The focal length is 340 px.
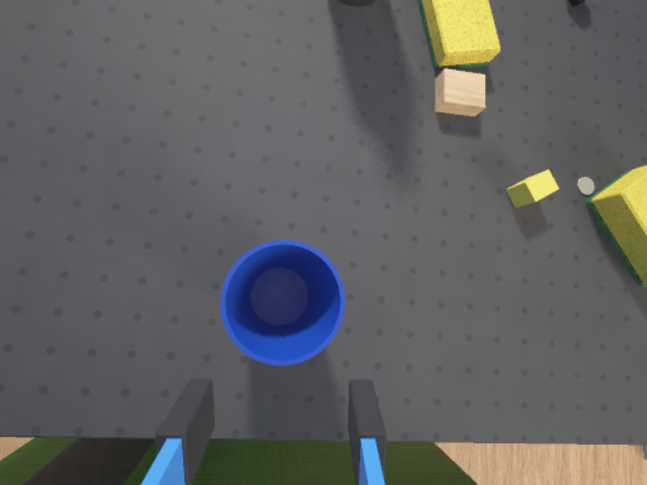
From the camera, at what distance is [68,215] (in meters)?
0.276

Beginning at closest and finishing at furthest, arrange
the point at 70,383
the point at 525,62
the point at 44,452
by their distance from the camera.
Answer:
the point at 70,383 → the point at 525,62 → the point at 44,452

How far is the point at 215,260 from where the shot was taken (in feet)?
0.952

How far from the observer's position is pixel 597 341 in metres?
0.342

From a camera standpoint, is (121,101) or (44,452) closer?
(121,101)

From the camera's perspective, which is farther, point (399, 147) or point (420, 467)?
point (420, 467)

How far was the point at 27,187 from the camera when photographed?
273 mm

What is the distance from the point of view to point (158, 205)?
28.8cm

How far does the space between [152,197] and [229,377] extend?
0.537 feet

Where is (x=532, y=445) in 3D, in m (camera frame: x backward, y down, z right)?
(-1.271, 0.757, 0.781)

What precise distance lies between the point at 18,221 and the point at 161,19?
21.1cm

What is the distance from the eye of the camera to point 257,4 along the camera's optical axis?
0.323 meters

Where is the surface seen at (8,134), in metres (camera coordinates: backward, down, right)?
(-0.275, -0.087, -0.255)

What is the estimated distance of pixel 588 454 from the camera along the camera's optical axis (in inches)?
51.33

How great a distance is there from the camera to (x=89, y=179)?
0.281 meters

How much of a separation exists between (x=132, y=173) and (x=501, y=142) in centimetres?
35.3

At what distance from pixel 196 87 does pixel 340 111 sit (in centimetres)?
13.2
